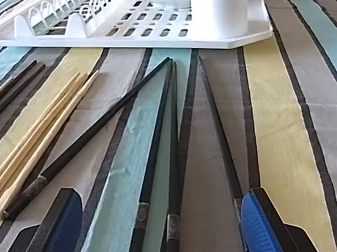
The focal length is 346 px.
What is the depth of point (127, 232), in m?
0.194
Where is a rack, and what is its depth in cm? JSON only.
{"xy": [219, 36], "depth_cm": 38.4}
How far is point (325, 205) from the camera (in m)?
0.199
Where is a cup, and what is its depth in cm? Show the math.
Position in the image: (219, 6)
Endpoints: (190, 6), (247, 6)
Span in pixels = 247 - 190 = 57 px
Real span ≈ 6.5 cm
Depth = focal length · real span / span in pixels = 346 · 6.5 / 57 = 39.5 cm
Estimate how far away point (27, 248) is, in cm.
8.1
